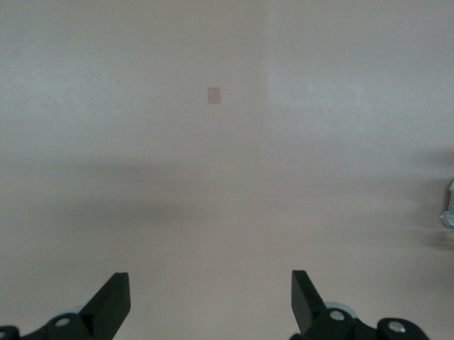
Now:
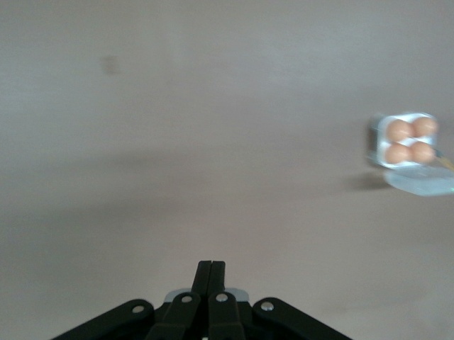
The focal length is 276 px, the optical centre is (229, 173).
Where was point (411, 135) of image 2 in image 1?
out of view
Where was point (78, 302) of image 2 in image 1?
[132, 310]
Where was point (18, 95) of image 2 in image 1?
[128, 110]
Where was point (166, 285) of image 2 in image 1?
[219, 309]
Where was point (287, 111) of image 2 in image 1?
[369, 160]
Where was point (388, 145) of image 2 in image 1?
out of view
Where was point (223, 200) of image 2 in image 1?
[292, 235]
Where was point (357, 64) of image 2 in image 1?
[445, 126]
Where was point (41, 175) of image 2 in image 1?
[129, 183]
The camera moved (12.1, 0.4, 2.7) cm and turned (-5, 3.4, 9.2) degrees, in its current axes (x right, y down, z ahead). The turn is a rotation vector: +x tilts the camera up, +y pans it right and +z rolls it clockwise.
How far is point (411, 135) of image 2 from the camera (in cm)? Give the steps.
Same point in image 1: out of view, so can't triangulate
Depth ≈ 51.1 cm
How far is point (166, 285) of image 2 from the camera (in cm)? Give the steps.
Same point in image 1: (219, 309)
Lens distortion: small
Corrected for the turn = (219, 309) rotated by (5, -3.4, -9.2) degrees = (223, 282)
Disparity in x = 223 - 166 = 57 px
Pixels from centre = 223 - 229 = -6 px
Depth = (focal length · move right - pixels from centre · move ahead) / disparity = (276 · 12.1 - (-6) · 2.7) / 57 = (3339.6 - (-16.2)) / 57 = 3355.8 / 57 = 58.9 cm
